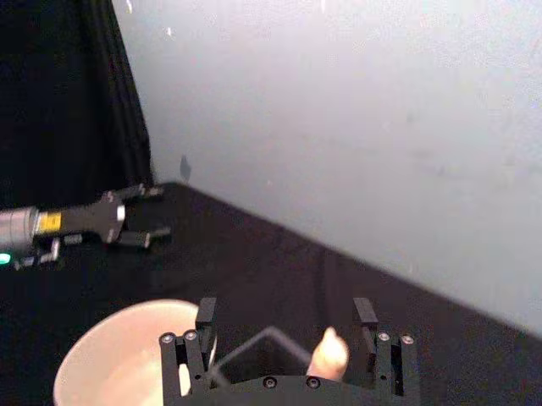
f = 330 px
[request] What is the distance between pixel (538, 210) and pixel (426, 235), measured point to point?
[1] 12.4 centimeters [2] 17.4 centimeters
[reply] 1
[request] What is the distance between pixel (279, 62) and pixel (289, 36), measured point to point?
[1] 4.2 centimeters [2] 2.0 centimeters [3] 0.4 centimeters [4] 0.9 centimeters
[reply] 1
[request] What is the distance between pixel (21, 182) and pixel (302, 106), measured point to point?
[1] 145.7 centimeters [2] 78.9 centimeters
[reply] 2
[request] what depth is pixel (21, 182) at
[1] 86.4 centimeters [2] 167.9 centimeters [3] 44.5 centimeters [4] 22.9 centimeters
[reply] 1
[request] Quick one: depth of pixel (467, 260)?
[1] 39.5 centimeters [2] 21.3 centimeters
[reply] 1
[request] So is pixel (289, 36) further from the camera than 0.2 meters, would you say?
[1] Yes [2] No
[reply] 1
